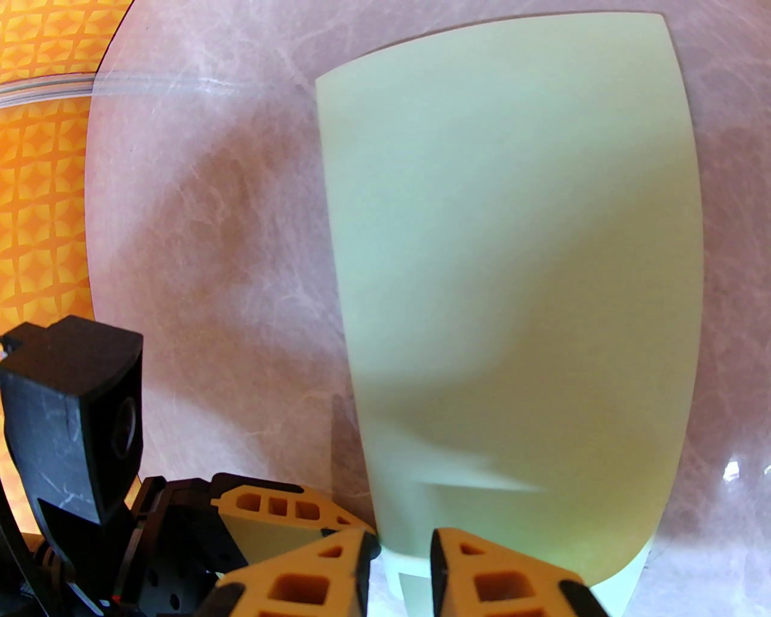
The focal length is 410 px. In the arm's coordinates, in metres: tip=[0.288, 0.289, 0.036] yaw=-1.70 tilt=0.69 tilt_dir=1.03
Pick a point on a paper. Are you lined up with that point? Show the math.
Paper: pixel (512, 172)
Spot straight below the gripper: (463, 475)
Offset right in the picture ~ 0.012 m
Offset up in the picture ~ 0.084 m
Picture right, in the arm's axes = (cos(yaw), sin(yaw)) = (cos(-1.70), sin(-1.70)) = (-0.129, -0.992)
Picture up, in the arm's axes = (-sin(yaw), cos(yaw)) = (0.992, -0.129)
Move = offset right * picture right + offset up * picture up = 0.012 * (-0.129, -0.992) + 0.084 * (0.992, -0.129) = (0.082, -0.023) m
New position = tip + move = (0.288, 0.289) + (0.082, -0.023) = (0.370, 0.266) m
Distance to move = sqrt(0.082**2 + (-0.023)**2) = 0.085 m
Lined up (within 0.02 m)? 0.085 >= 0.02, so no
